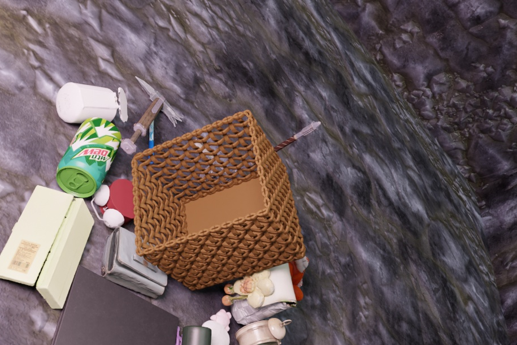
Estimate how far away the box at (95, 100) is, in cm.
103.9
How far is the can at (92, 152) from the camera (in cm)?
96.4
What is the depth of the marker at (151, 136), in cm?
117.6
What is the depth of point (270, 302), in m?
1.030
